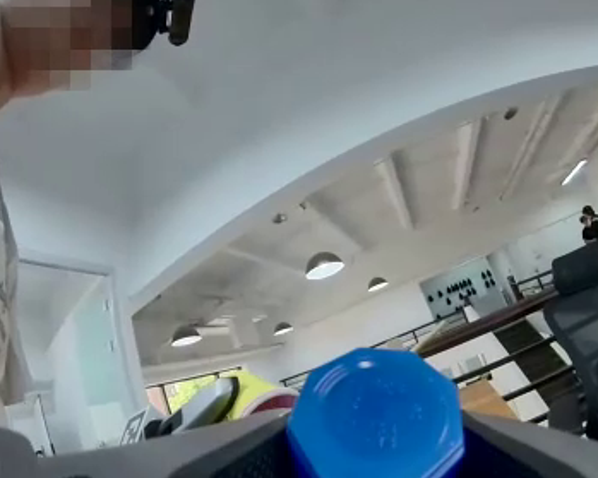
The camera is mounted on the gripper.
**please estimate depth for point column 215, row 273
[m]**
Somewhere near 5.40 meters.

**Which is at a greater distance from the camera, point column 554, row 348 or point column 408, row 86?**
Point column 554, row 348 is further away.

**In three-dimensional space, how far apart are point column 554, row 348 and point column 218, row 417? [m]**
Close to 5.77 meters.

**How far does the camera sit from point column 218, row 417? [m]**
About 0.20 meters from the camera.

**For this image, is point column 340, row 53 less than 3 meters away from the camera?**
yes

**Could you estimate how far point column 549, row 377 is from the camera? [m]**
It's roughly 0.71 meters from the lens.

